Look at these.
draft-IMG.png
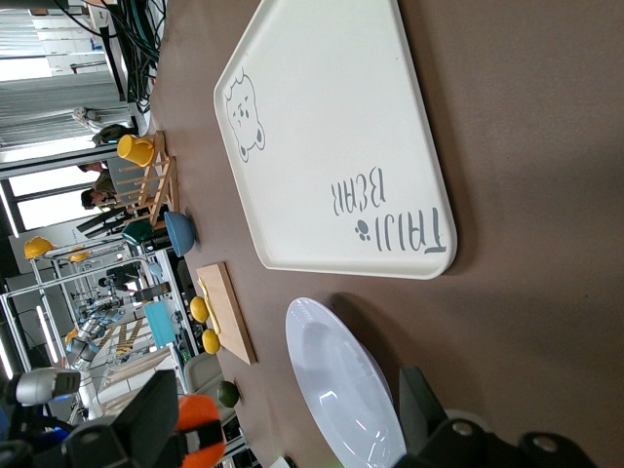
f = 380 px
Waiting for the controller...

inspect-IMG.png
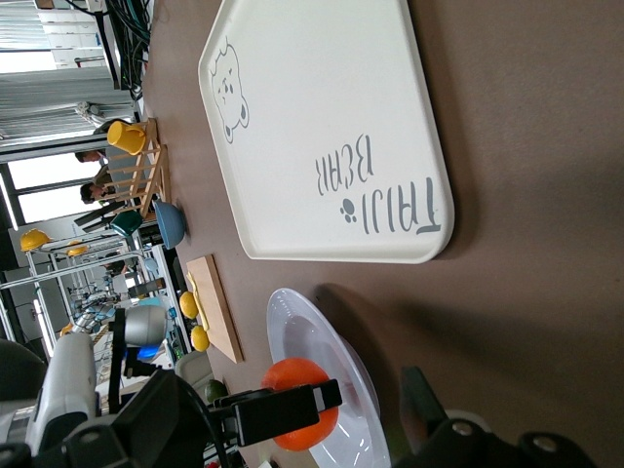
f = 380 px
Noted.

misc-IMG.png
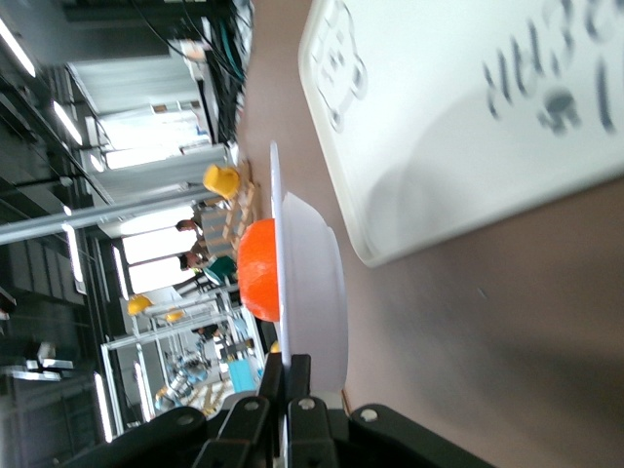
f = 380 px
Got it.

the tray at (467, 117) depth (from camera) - 23.7 centimetres
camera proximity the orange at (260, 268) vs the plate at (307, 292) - the plate
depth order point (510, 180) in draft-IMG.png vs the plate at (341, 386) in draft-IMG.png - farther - the plate at (341, 386) in draft-IMG.png
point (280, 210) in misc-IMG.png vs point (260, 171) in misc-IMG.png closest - point (280, 210) in misc-IMG.png
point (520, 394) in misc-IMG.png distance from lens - 24.8 centimetres
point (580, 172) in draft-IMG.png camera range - 16.9 centimetres
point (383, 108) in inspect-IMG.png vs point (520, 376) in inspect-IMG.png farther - point (383, 108) in inspect-IMG.png
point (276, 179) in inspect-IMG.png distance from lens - 39.1 centimetres
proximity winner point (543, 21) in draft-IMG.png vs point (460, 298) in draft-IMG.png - point (543, 21) in draft-IMG.png
